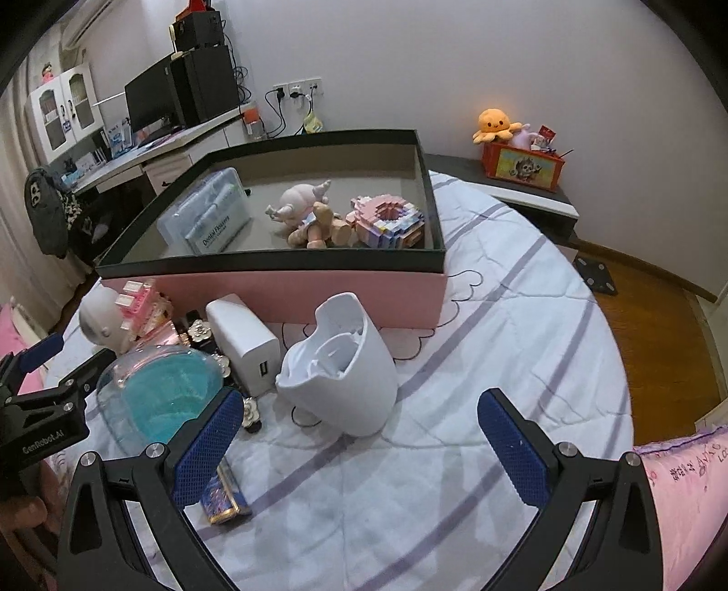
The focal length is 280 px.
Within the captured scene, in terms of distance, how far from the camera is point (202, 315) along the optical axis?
0.606ft

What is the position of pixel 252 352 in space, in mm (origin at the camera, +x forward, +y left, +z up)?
(133, 53, -20)

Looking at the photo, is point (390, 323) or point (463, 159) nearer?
point (390, 323)

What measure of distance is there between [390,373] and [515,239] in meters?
0.179

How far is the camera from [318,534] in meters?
0.101

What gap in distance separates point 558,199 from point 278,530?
1.284 meters

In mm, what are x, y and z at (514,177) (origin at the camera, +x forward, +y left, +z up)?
(925, -635, 547)

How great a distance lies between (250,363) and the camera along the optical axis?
13.6 centimetres

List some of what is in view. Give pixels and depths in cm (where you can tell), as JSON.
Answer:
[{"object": "orange box", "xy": [523, 165], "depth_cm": 87.0}, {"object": "white charger", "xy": [243, 346], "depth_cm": 13.3}, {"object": "white holder", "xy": [341, 368]}, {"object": "small patterned box", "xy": [224, 495], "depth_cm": 10.5}, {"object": "white striped quilt", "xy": [509, 318], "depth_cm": 16.8}, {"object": "block model", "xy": [386, 220], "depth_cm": 20.1}]

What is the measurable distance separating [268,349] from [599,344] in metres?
0.220

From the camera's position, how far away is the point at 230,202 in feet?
0.756

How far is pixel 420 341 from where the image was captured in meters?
0.167

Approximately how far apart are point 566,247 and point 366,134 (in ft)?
3.443

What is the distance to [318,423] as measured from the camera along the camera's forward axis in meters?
0.141

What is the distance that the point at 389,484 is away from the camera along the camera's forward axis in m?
0.116

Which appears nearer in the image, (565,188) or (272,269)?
(272,269)

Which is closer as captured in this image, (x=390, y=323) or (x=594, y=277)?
(x=390, y=323)

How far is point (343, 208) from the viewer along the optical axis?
0.863ft
